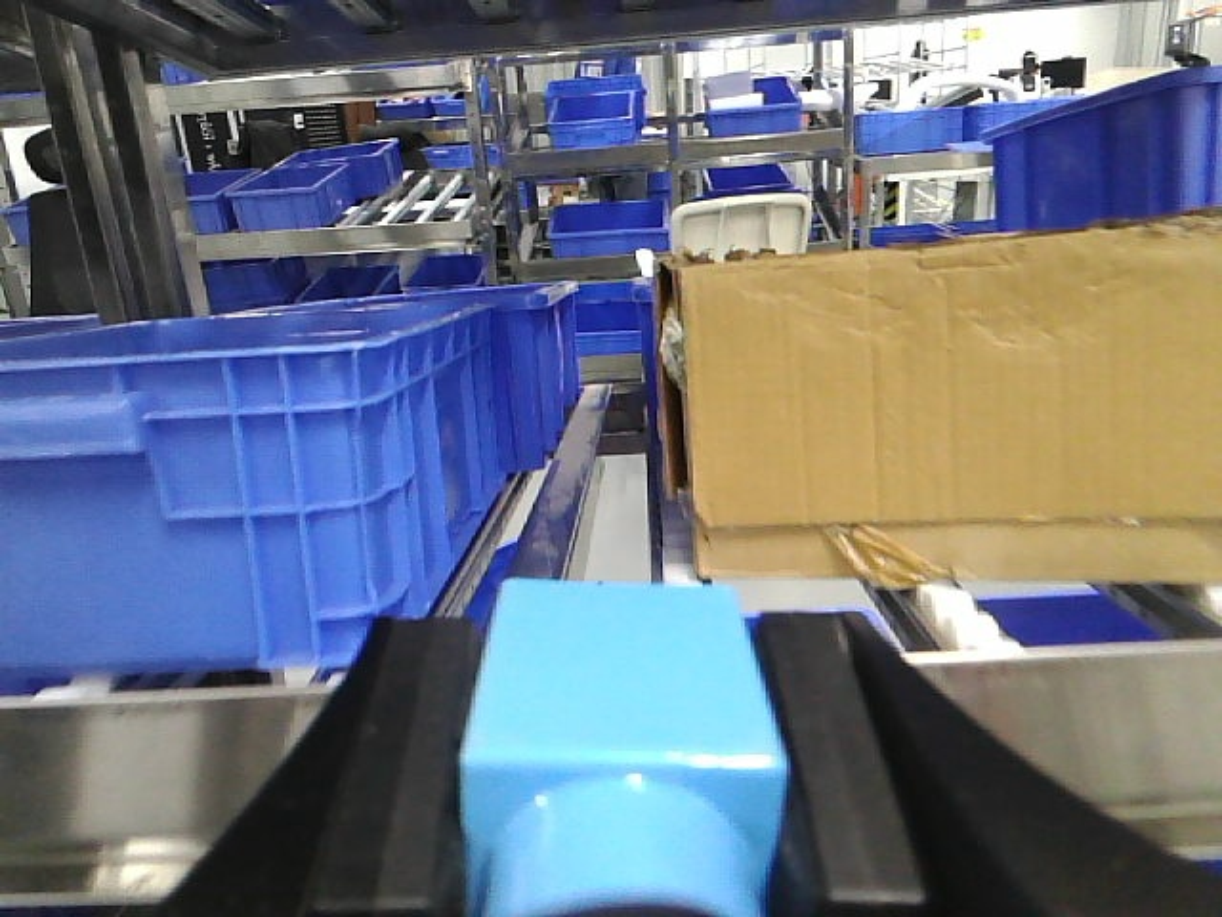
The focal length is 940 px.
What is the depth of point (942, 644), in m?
0.497
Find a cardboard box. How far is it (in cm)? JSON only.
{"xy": [936, 404], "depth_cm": 51.2}
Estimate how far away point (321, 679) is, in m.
0.463
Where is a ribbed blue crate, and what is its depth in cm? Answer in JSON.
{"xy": [289, 459], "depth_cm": 43.7}
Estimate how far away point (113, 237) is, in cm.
104.0
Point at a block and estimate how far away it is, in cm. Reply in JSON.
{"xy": [623, 753], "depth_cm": 8.6}
